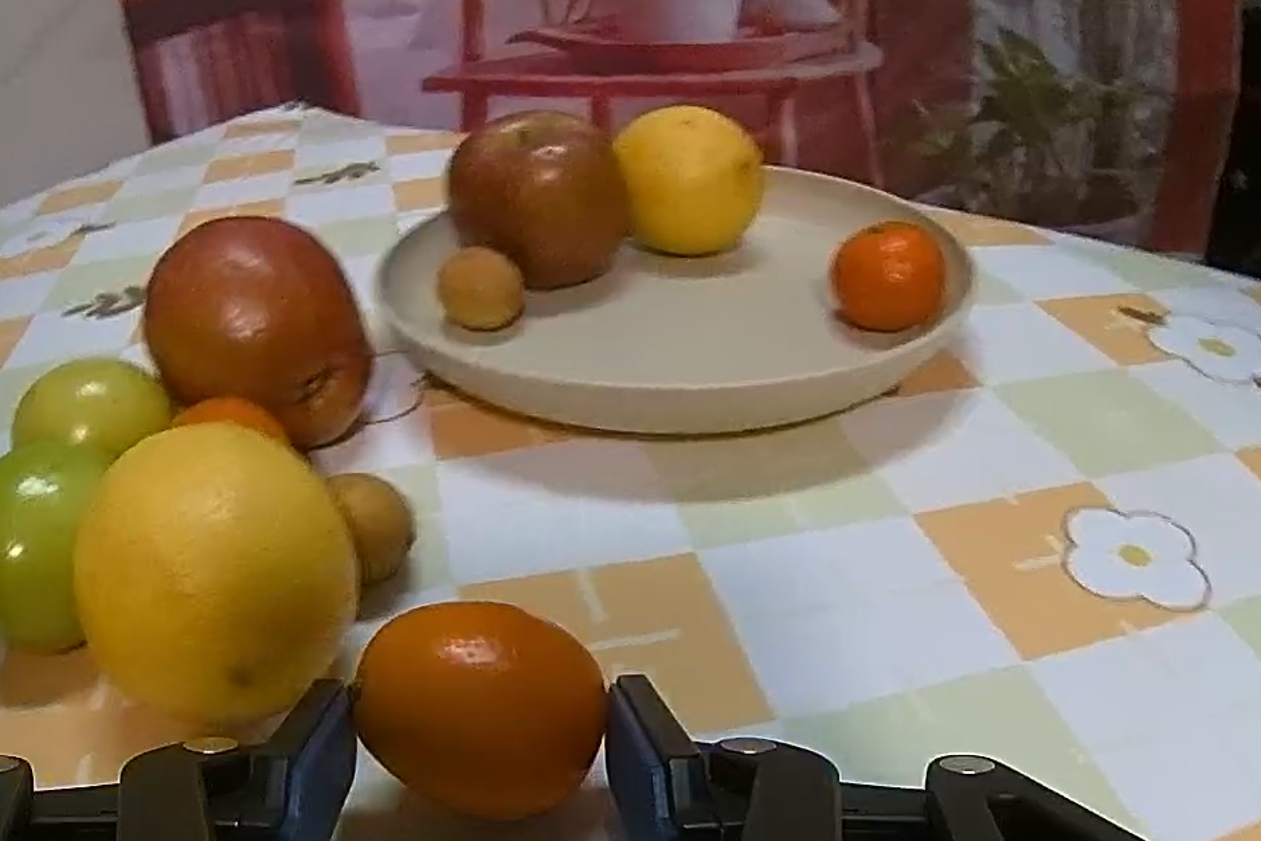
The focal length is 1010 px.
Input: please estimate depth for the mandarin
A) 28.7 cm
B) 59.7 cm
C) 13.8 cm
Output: A
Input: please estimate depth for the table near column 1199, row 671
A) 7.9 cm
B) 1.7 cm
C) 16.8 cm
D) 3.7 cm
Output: C
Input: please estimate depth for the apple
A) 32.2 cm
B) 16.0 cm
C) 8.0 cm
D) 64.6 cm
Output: A
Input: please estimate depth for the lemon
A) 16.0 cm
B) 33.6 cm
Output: B
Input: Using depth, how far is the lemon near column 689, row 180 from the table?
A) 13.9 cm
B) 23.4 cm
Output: B
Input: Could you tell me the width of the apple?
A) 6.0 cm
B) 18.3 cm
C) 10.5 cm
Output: A
